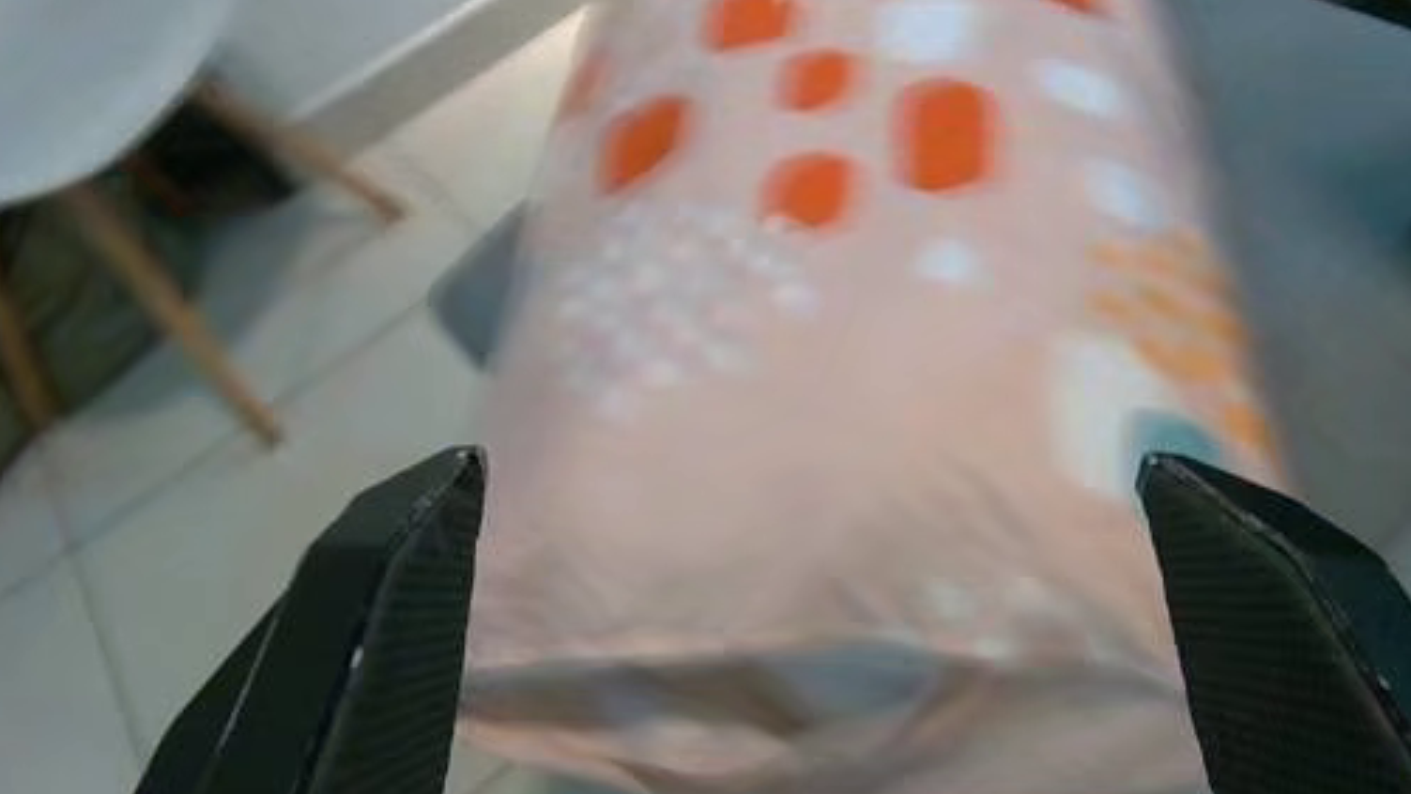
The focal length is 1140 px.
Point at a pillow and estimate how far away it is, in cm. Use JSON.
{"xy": [866, 237], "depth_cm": 50.6}
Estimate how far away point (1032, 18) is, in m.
0.622
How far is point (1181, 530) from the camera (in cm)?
10.7
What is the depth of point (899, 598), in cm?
43.1
